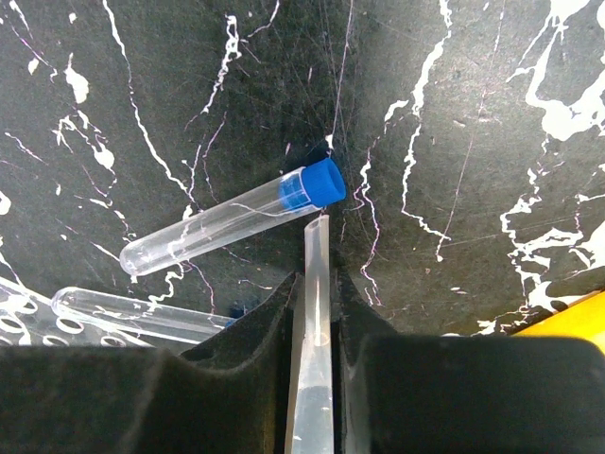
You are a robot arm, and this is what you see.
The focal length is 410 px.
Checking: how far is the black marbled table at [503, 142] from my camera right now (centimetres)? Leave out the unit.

11.1

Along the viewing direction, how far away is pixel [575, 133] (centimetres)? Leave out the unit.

10.7

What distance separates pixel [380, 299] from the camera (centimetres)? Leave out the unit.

15.8

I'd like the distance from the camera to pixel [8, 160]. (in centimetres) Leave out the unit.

13.4

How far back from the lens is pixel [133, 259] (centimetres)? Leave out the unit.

15.1

